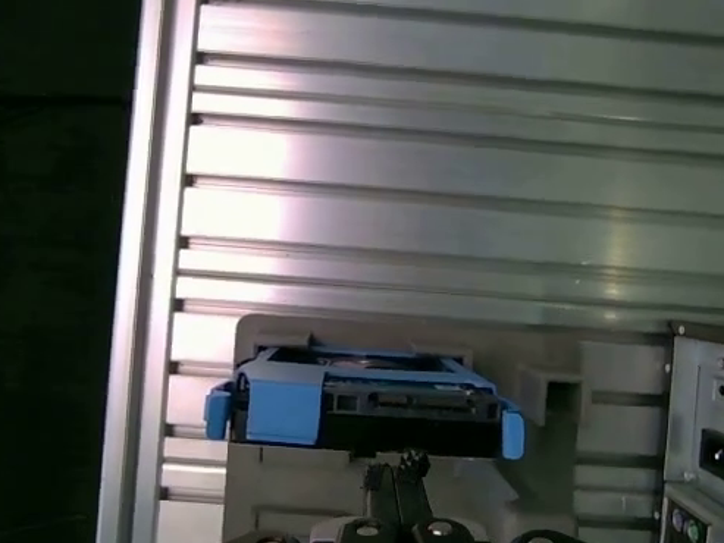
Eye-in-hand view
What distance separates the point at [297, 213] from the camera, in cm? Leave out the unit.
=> 36.6
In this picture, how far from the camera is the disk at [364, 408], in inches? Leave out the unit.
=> 8.4
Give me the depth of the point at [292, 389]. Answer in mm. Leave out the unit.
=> 209
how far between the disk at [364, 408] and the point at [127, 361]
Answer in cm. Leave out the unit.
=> 20.7
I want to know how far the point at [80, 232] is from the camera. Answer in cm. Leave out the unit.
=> 109.1
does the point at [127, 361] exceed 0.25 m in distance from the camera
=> yes
